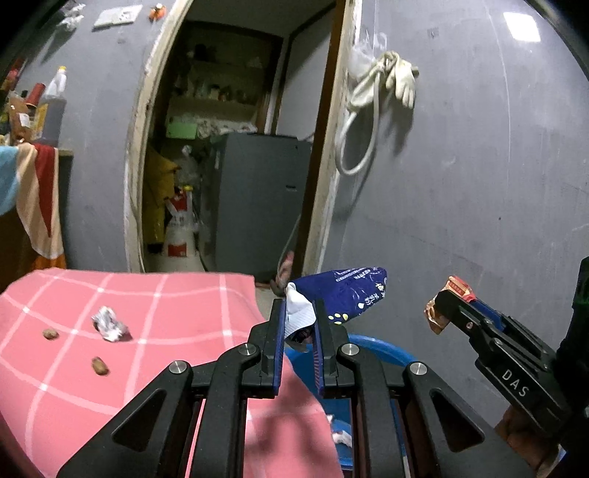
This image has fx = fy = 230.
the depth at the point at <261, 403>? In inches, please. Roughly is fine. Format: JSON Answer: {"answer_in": 6}
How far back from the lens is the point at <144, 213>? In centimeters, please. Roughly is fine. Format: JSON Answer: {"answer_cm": 132}
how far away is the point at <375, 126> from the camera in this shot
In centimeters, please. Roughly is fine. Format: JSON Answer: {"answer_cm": 70}
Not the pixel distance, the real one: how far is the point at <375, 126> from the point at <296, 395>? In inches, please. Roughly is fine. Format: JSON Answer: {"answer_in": 33}
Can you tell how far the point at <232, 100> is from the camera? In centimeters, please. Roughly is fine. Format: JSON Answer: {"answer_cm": 162}
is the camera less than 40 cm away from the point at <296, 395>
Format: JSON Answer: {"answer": true}
